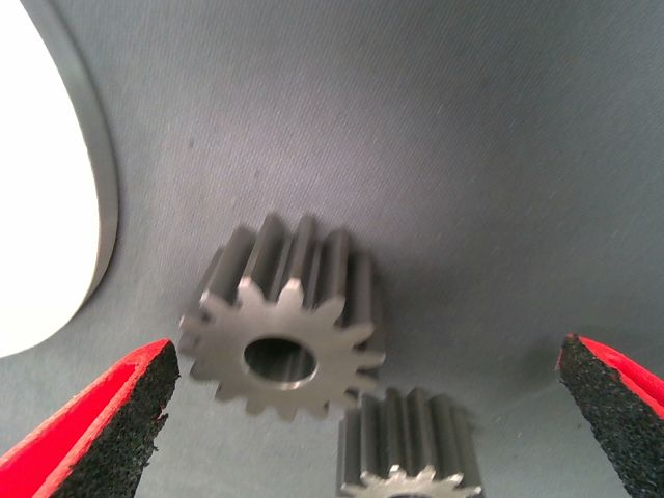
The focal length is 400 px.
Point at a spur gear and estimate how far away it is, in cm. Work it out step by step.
Pixel: (282, 327)
Endpoints: (186, 314), (376, 320)
Size in the image = √((376 - 186)² + (320 - 314)²) = 190 px
Physical size ≈ 3.7 cm
Distance from the camera = focal length · physical size / size in the image = 400 · 3.7 / 190 = 7.8 cm
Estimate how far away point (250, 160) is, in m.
0.082
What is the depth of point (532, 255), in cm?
9.1
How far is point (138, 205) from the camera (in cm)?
8.9
